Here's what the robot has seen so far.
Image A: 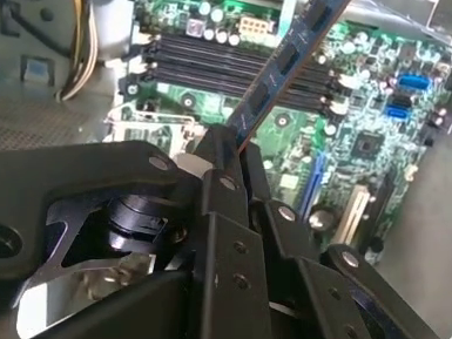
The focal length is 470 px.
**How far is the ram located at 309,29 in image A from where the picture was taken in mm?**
145

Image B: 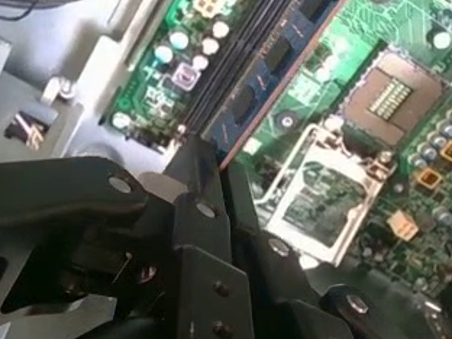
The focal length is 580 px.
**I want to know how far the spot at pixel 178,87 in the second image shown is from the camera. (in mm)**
284

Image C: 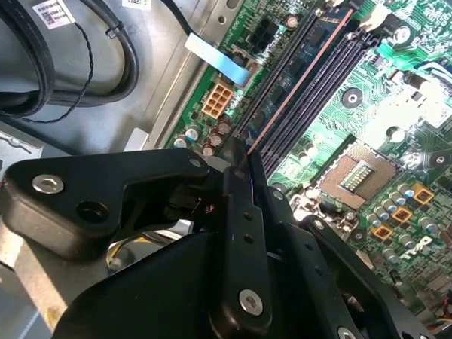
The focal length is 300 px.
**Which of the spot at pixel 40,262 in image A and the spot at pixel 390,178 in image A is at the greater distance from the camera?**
spot at pixel 390,178 in image A

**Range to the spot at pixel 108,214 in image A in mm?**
104

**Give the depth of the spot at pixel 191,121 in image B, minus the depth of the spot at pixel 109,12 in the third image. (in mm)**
132

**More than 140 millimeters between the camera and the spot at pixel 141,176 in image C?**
No.

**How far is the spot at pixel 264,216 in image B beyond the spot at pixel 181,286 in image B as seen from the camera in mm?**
218

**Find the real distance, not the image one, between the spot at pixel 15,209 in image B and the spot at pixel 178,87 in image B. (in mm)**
205

